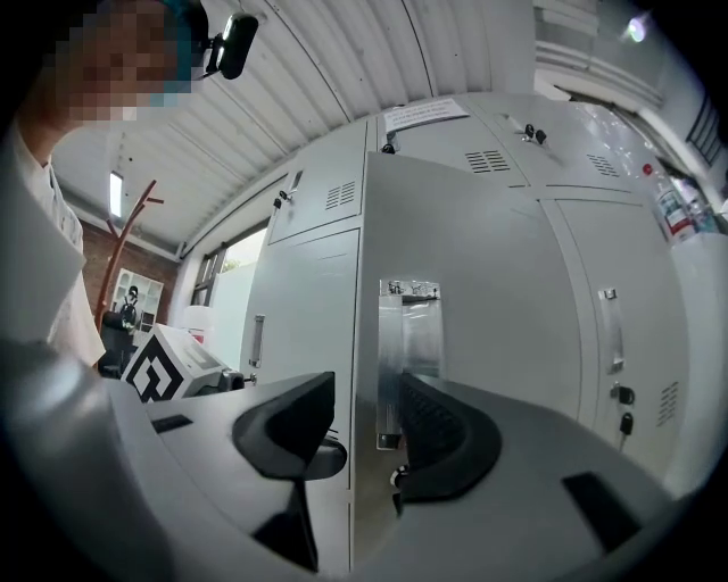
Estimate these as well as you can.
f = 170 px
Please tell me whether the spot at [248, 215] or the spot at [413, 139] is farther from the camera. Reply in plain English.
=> Checking the spot at [248, 215] against the spot at [413, 139], the farther from the camera turns out to be the spot at [248, 215].
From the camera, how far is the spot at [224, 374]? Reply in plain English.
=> Relative to the camera, the spot at [224, 374] sits at a depth of 12.9 centimeters.
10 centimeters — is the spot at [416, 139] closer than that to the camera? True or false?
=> False
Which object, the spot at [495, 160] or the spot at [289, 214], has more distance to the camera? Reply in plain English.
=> Of the spot at [495, 160] and the spot at [289, 214], the more distant from the viewpoint is the spot at [289, 214].
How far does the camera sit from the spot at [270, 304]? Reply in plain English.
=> The depth of the spot at [270, 304] is 32.5 centimeters.
